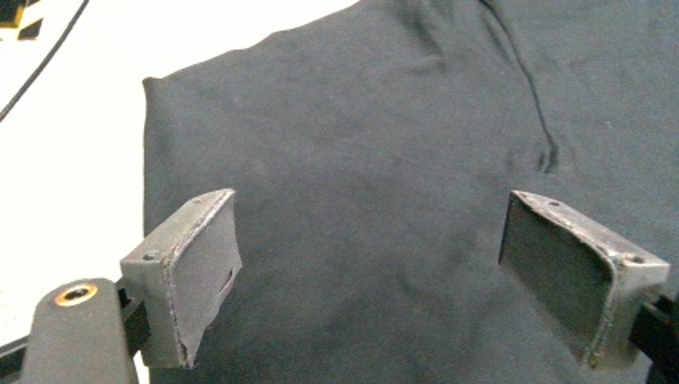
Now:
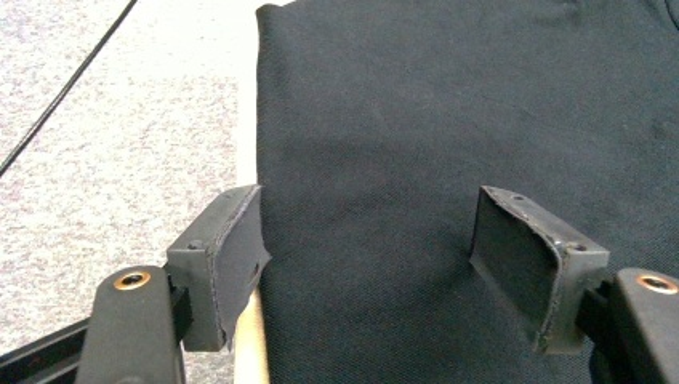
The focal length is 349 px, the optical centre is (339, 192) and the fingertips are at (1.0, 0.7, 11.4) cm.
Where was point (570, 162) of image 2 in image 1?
[438, 199]
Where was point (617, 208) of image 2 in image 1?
[476, 238]
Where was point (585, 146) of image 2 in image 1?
[450, 183]
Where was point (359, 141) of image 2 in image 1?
[243, 199]
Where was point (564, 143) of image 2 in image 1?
[433, 182]
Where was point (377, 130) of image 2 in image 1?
[260, 187]
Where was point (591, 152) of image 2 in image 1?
[455, 189]
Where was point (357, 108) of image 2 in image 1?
[242, 167]
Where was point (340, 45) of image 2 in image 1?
[225, 109]
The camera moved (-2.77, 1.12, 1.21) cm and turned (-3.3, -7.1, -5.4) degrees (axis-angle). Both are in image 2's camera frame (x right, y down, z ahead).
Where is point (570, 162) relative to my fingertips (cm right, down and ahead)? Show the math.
In image 1: (438, 199)
Lens distortion: small
Without the rotation = (438, 199) rotated by (3.3, 7.1, 5.4) degrees = (486, 191)
Parallax in x = 486 - 570 = -84 px
Pixels from centre = 486 - 339 = 147 px
Depth = (focal length * move right - pixels from centre * move ahead) / parallax = (349 * (-2.77) - 147 * 1.21) / (-84) = (-966.73 - 177.87) / (-84) = -1144.6 / (-84) = 13.6 cm
Right of the camera = (x - centre x) * depth / focal length = (570 - 339) * 13.6 / 349 = 9.0 cm
Down from the camera = (y - centre y) * depth / focal length = (162 - 192) * 13.6 / 349 = -1.2 cm
Offset = (right, down, depth) - fingertips = (9.0, -1.2, 13.6) - (1.0, 0.7, 11.4) = (8.0, -1.9, 2.2) cm
Would closing now pinch that exact spot? no
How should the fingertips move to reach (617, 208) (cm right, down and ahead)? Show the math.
In image 1: (476, 238)
Lens distortion: small
Without the rotation = (476, 238) rotated by (3.3, 7.1, 5.4) degrees = (523, 235)
Parallax in x = 523 - 617 = -94 px
Pixels from centre = 523 - 339 = 184 px
Depth = (focal length * move right - pixels from centre * move ahead) / parallax = (349 * (-2.77) - 184 * 1.21) / (-94) = (-966.73 - 222.64) / (-94) = -1189.37 / (-94) = 12.7 cm
Right of the camera = (x - centre x) * depth / focal length = (617 - 339) * 12.7 / 349 = 10.1 cm
Down from the camera = (y - centre y) * depth / focal length = (208 - 192) * 12.7 / 349 = 0.6 cm
Offset = (right, down, depth) - fingertips = (10.1, 0.6, 12.7) - (1.0, 0.7, 11.4) = (9.1, -0.1, 1.3) cm
Would closing now pinch that exact spot? no
